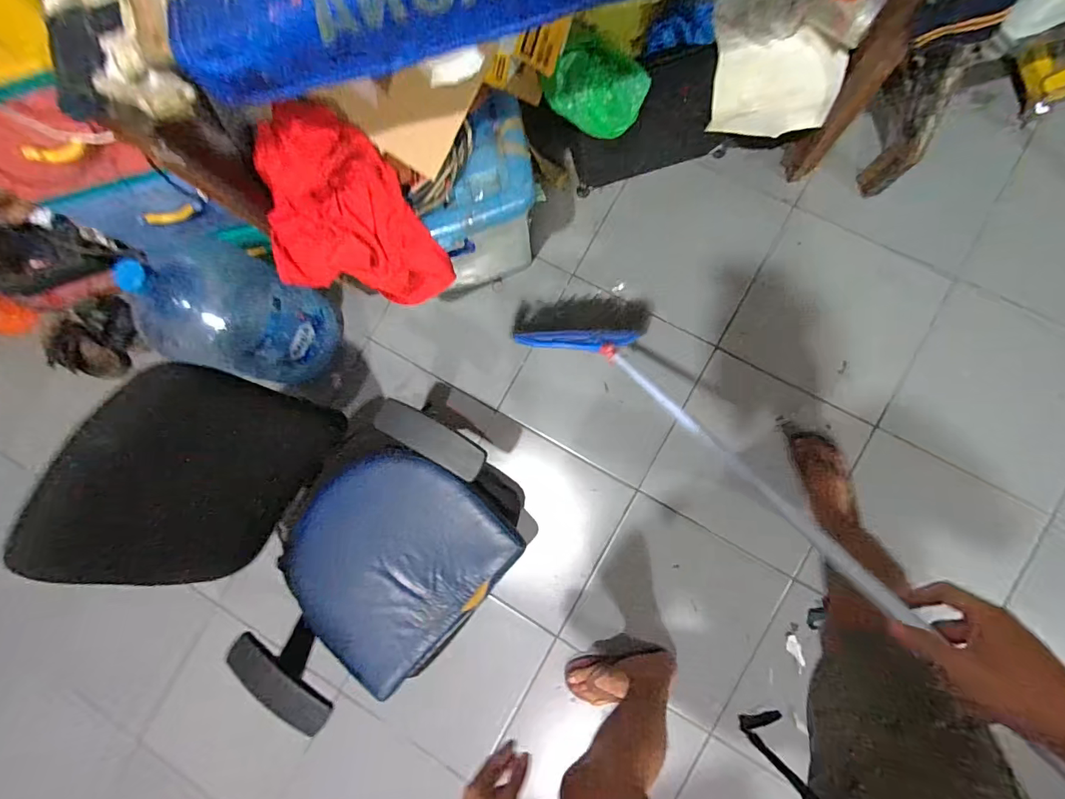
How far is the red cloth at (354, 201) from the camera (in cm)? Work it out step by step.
Endpoints: (285, 101), (411, 306)
Actual size ≈ 41.9 cm
Size in the image = √((411 − 285)² + (306 − 101)²) = 241 px
Focal length ≈ 480 px
Depth = focal length × actual size ÷ size in the image = 480 × 41.9 ÷ 241 = 83.5 cm
